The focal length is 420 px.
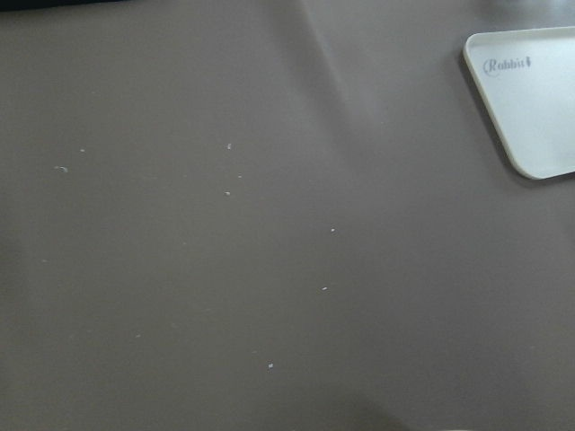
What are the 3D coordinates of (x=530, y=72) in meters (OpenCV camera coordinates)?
(0.344, -0.207, 0.591)

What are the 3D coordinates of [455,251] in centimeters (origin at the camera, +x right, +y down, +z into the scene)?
(19.2, 3.9, 47.7)

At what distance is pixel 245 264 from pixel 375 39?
1.130 ft

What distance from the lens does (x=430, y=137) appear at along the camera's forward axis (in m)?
0.518

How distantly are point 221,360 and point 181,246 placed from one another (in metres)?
0.115

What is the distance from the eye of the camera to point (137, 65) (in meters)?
0.461

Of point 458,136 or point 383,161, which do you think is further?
point 458,136

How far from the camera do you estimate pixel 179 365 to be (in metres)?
0.379

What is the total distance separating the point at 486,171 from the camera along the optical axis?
52.1cm

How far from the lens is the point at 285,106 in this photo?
0.487 m

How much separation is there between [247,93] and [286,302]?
24.0 cm

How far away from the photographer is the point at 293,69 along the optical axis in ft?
1.656

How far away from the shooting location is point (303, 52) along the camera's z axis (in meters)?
0.515

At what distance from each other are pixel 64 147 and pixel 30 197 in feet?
0.194

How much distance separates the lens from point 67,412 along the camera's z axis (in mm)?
350

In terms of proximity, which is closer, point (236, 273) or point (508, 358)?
point (236, 273)

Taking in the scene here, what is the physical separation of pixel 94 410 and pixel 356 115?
40.8 centimetres

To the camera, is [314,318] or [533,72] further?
[533,72]

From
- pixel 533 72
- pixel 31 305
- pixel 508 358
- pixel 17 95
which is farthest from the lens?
pixel 533 72

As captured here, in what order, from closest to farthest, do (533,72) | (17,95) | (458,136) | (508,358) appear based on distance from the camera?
(17,95) → (508,358) → (458,136) → (533,72)

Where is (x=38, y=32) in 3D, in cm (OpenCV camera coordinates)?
(-26.8, -19.9, 44.6)

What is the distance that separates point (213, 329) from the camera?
15.56 inches

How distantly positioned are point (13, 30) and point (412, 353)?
0.539 meters
